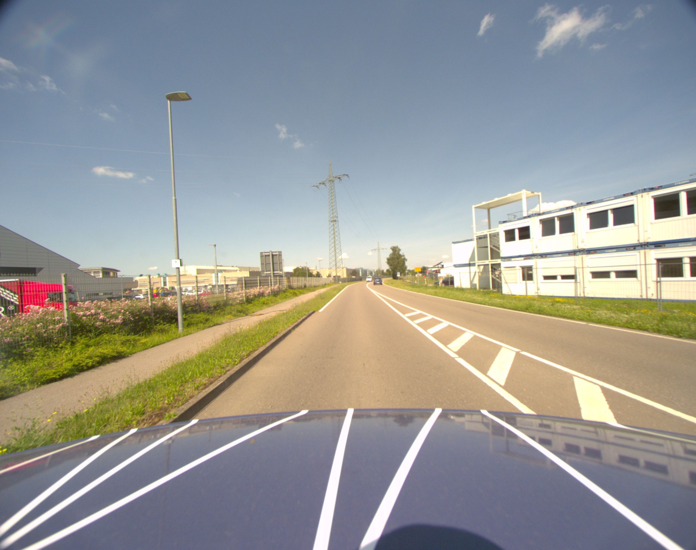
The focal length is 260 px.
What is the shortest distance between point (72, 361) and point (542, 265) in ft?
72.1

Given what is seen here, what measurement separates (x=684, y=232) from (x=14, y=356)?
23.3m

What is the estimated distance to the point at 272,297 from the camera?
1925cm

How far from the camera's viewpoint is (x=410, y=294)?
22.4 meters

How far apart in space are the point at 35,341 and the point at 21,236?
7788cm

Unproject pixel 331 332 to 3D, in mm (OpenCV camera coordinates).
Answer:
(-539, 1801, 8094)

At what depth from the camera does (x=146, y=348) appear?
7.18 metres

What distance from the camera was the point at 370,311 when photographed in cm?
1257

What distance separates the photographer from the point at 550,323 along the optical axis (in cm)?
812

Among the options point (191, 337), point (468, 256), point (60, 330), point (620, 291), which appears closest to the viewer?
point (60, 330)

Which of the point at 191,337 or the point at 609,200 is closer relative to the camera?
the point at 191,337

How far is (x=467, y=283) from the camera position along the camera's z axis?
2928 cm

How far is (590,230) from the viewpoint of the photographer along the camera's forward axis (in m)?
15.0

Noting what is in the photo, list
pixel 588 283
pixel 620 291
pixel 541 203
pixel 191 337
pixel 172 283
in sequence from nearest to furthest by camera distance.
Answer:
pixel 191 337
pixel 172 283
pixel 620 291
pixel 588 283
pixel 541 203

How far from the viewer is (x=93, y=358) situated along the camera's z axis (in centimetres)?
578

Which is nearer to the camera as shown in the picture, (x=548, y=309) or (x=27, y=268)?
(x=548, y=309)

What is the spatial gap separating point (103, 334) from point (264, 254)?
19166 mm

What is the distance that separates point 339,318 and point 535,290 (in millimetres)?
14648

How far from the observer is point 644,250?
12814 mm

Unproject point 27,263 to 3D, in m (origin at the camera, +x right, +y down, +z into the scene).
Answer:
(-66.55, -2.41, 54.65)

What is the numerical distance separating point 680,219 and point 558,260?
510cm

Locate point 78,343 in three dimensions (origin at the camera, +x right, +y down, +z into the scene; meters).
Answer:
(-6.50, 1.66, 6.30)

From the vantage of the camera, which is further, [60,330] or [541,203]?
[541,203]
